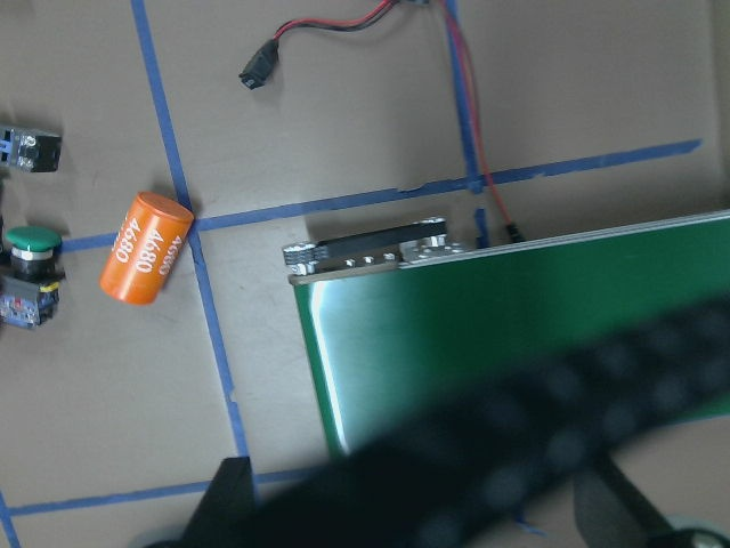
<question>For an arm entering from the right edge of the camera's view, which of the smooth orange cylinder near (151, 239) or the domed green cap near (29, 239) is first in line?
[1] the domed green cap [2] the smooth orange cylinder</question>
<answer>[2]</answer>
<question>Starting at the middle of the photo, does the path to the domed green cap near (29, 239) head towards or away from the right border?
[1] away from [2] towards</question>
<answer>[1]</answer>
